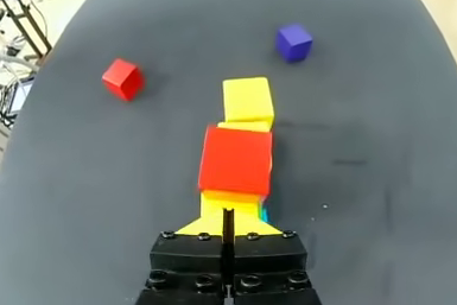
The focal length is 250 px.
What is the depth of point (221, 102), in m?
0.261
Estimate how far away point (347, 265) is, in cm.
18.2
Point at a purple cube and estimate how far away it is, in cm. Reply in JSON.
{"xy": [294, 40], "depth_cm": 26.6}
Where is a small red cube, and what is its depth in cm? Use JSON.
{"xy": [124, 78], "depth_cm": 24.0}
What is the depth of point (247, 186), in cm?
10.3
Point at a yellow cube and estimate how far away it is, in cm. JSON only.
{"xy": [247, 100], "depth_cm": 15.6}
